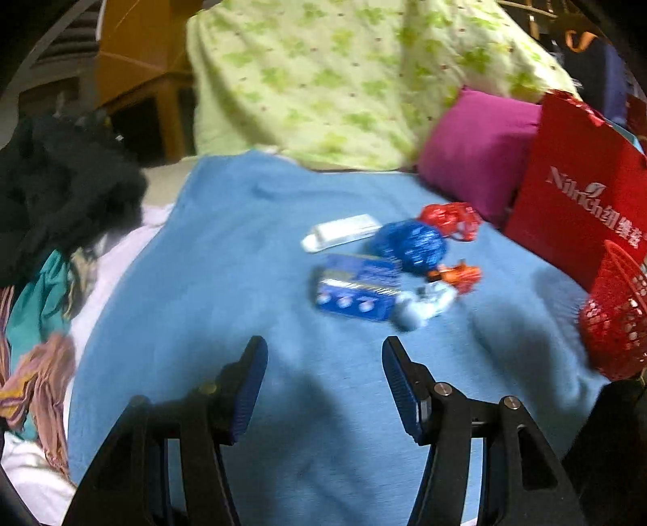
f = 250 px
point column 153, row 291–point column 324, row 96 distance (millimeters) = 901
sensor-to-point column 324, row 96 distance (millimeters) = 779
range point column 382, row 232 to point column 225, row 97 (millimeters) = 871
